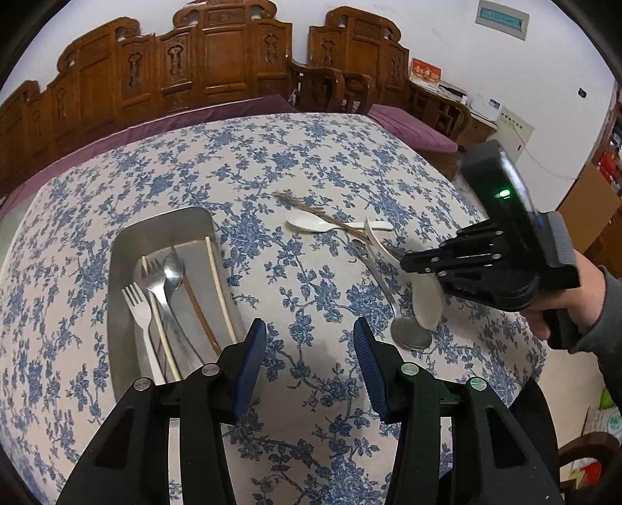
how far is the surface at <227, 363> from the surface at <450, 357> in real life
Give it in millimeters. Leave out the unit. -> 250
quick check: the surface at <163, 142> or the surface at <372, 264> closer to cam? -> surface at <372, 264>
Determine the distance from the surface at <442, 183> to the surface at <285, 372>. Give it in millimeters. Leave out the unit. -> 501
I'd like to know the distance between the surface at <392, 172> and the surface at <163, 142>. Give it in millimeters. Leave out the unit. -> 531
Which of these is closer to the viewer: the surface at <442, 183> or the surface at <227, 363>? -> surface at <227, 363>
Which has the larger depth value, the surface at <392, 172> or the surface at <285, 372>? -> surface at <392, 172>
